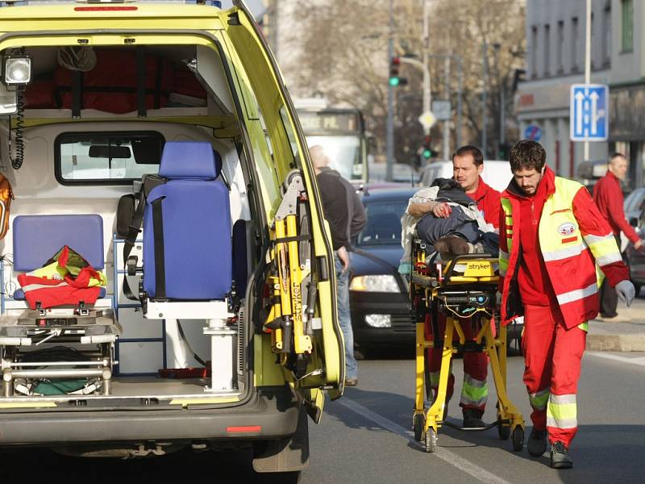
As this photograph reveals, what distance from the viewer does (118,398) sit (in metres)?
13.1

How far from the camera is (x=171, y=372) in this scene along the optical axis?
15.0m

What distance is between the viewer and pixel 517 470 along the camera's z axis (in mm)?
15268

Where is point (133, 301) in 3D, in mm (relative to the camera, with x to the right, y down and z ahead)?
(-1073, 336, 15406)

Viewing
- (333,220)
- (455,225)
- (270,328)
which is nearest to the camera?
(270,328)

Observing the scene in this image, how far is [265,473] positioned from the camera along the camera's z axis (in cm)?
1518

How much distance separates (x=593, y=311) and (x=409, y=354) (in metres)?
10.9

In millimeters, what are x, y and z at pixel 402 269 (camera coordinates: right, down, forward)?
(503, 169, 17036)

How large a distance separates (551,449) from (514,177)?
1.58 m

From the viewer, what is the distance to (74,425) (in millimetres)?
12484

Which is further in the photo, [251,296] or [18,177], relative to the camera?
[18,177]

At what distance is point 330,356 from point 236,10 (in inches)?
72.3

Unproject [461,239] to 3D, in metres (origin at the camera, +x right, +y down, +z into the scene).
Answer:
(0.81, -0.01, 15.89)

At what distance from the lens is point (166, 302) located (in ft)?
44.6

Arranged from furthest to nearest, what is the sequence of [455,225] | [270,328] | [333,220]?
[333,220] > [455,225] > [270,328]

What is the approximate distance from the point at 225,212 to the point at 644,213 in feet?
85.0

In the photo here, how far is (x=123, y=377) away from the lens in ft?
49.3

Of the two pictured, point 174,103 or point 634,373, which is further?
point 634,373

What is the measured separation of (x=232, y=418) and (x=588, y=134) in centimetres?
3263

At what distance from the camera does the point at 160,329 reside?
50.5 feet

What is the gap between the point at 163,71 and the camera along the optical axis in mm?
16649

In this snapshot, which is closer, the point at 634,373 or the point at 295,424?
the point at 295,424

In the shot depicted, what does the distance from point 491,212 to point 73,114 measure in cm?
282
